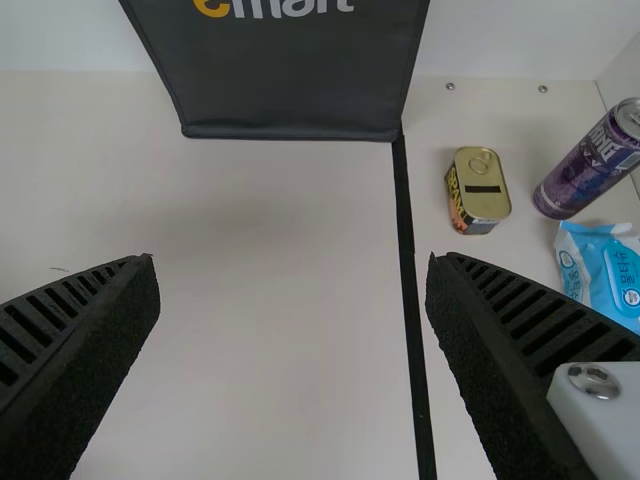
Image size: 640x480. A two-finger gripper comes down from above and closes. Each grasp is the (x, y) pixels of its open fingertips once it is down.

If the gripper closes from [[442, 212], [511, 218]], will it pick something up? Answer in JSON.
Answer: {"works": true}

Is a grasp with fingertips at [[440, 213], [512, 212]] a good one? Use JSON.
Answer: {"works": true}

